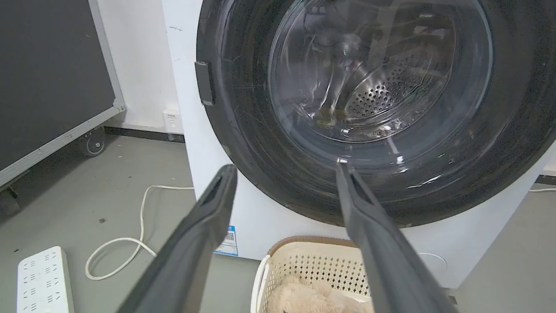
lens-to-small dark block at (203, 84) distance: 14 in
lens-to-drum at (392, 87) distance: 15 in
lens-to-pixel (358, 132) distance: 17 in
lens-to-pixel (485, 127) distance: 13 in
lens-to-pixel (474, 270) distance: 24 in
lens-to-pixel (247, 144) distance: 16 in
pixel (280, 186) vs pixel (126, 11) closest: pixel (280, 186)
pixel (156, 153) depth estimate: 43 in
